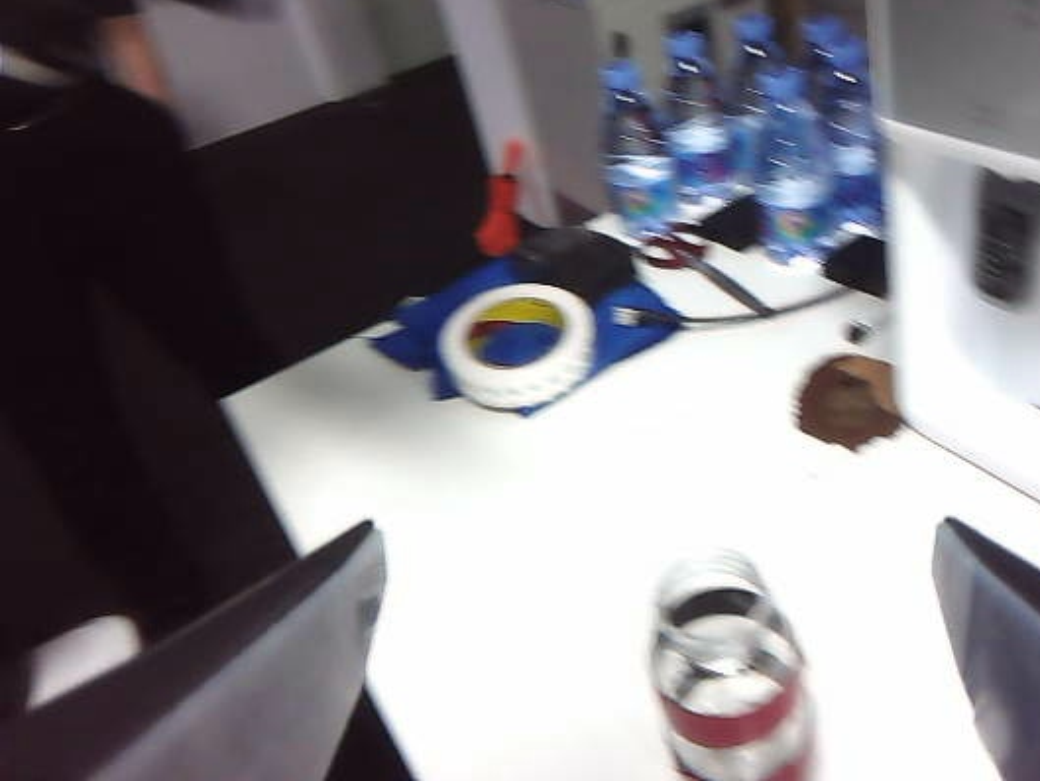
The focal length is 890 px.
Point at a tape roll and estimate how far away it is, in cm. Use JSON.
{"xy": [535, 382], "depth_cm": 67.4}
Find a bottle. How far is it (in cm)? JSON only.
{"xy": [639, 166], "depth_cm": 88.2}
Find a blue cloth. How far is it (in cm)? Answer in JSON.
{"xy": [518, 343], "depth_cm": 72.0}
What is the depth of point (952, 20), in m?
0.42
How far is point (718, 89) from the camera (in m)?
0.92
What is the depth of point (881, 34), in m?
0.46
